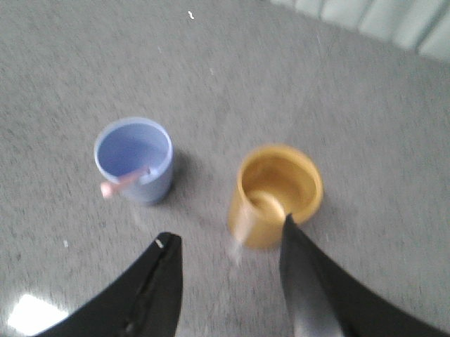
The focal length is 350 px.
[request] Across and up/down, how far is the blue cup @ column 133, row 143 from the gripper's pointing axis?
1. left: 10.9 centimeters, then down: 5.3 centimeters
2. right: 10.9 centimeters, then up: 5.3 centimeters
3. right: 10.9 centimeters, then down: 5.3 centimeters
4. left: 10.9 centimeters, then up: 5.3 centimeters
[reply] 1. left: 10.9 centimeters, then down: 5.3 centimeters
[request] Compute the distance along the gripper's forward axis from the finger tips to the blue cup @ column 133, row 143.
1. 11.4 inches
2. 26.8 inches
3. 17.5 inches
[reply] 1. 11.4 inches
